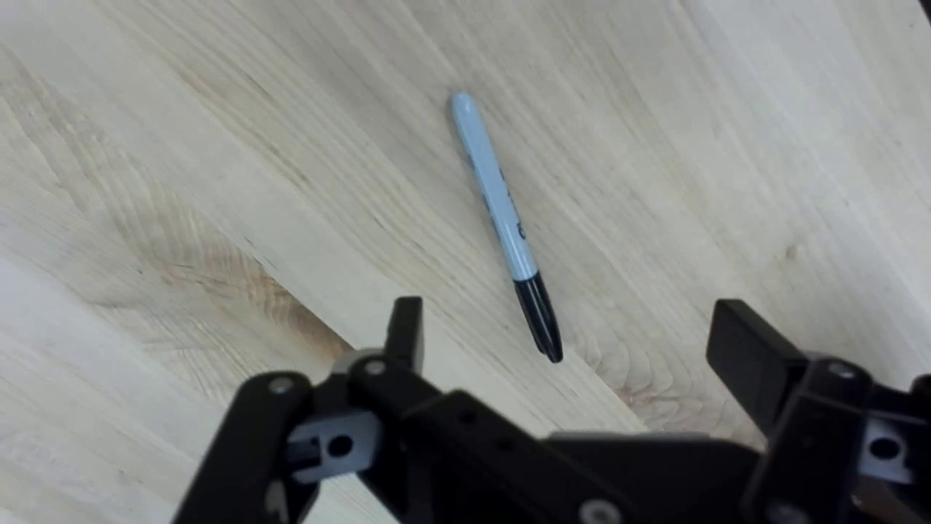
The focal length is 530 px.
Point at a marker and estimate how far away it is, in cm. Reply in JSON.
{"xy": [473, 135], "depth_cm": 22.3}
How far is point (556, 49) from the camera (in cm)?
21.5
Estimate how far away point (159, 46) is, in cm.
22.0
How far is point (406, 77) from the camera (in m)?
0.222
